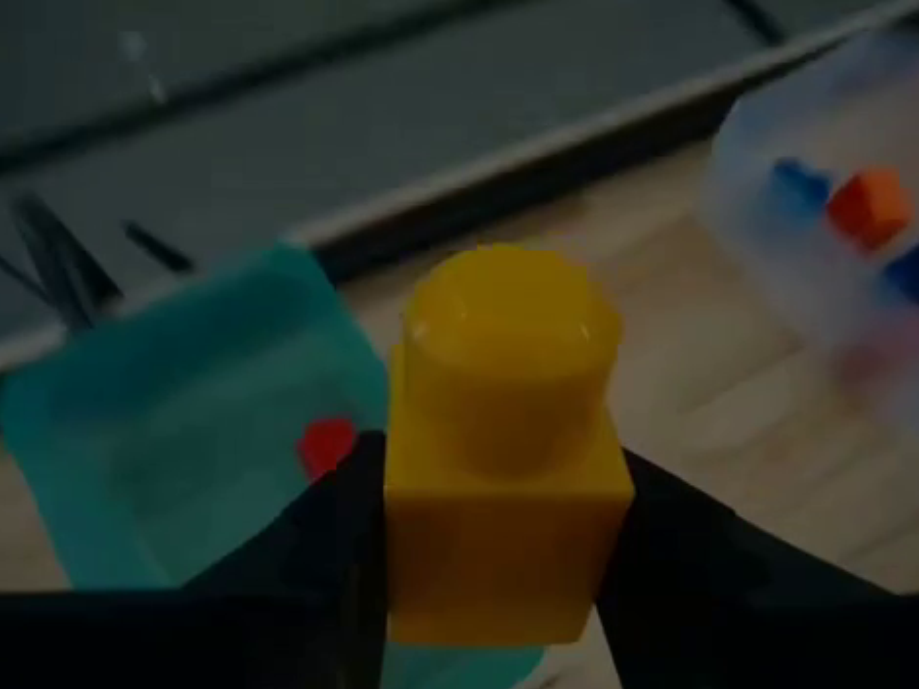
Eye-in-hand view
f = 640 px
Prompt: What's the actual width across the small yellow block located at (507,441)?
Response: Looks like 3.0 cm.

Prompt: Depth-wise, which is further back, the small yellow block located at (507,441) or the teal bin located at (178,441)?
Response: The teal bin is deeper.

